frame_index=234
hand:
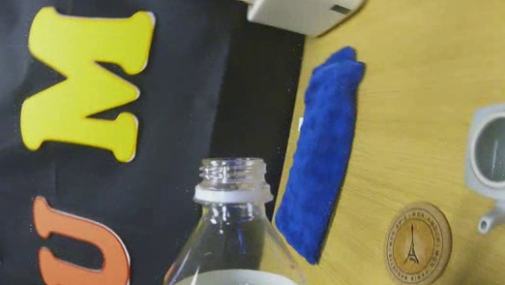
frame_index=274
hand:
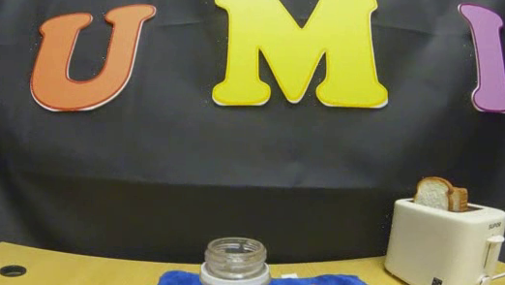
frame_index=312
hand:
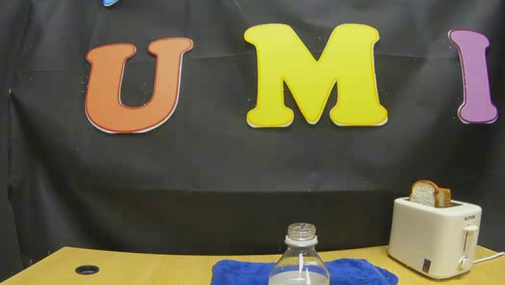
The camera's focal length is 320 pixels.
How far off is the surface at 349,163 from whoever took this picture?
65.4cm.
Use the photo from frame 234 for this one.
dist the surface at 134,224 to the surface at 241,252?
53.8cm.
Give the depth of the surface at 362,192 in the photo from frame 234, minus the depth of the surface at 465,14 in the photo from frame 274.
-20.1cm.
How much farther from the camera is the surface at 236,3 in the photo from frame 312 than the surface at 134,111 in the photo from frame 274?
17.6cm.
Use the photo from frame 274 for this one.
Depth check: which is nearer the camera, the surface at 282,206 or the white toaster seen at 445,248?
The white toaster seen at 445,248.
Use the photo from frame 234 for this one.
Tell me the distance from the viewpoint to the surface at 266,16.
48.6cm.
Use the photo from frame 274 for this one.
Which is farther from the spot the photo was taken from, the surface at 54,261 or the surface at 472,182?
The surface at 472,182.
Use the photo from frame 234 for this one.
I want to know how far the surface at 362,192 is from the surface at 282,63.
35.4cm.
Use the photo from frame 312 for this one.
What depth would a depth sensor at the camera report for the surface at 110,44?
70.0cm.
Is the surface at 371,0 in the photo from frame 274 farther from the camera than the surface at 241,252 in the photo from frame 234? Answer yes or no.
Yes.
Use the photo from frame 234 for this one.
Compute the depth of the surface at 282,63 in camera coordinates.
58.3cm.
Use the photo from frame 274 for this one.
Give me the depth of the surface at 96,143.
50.7cm.
